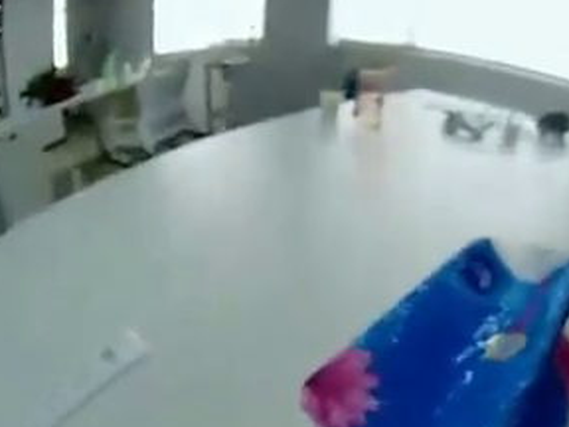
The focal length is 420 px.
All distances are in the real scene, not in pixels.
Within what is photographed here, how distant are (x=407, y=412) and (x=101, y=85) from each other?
338.6 centimetres

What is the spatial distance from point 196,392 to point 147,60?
3.328 m

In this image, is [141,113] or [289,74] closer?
[141,113]

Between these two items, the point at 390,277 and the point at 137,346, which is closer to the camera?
the point at 137,346

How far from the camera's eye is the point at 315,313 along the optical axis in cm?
44.9

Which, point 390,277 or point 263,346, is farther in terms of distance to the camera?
point 390,277

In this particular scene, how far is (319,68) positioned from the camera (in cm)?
271.8

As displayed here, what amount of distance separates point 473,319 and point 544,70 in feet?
6.920

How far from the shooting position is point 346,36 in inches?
99.01

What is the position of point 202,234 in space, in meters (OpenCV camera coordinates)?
(-0.126, 0.027, 0.638)

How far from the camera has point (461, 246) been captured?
55.5 cm

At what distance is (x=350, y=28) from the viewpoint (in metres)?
2.475

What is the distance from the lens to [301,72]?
2837 mm

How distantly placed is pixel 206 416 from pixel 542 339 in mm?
299

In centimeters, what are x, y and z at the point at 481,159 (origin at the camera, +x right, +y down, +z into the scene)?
(44.7, -14.4, 90.8)

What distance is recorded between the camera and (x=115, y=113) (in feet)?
9.755

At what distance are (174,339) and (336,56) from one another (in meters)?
2.479

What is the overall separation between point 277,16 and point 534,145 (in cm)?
230.2

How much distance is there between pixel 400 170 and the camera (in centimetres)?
82.7

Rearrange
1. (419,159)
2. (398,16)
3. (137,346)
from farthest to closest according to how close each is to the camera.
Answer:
1. (398,16)
2. (419,159)
3. (137,346)

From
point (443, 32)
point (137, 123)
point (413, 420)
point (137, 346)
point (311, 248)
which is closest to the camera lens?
point (413, 420)

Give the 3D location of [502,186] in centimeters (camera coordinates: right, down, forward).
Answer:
(42.3, -6.9, 75.4)

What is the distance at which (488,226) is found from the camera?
611 millimetres
